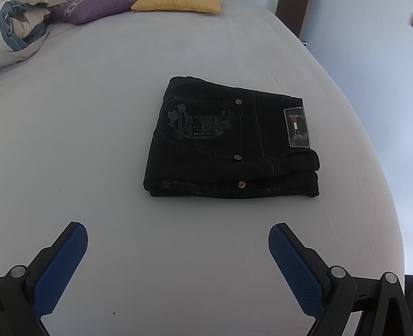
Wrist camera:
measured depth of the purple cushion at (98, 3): 24.5 inches.
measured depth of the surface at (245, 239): 7.4 inches.
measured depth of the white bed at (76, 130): 10.0 inches.
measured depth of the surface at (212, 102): 10.2 inches.
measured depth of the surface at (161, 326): 5.2 inches.
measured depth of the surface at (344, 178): 9.8 inches.
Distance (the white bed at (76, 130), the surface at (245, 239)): 9.7 inches.
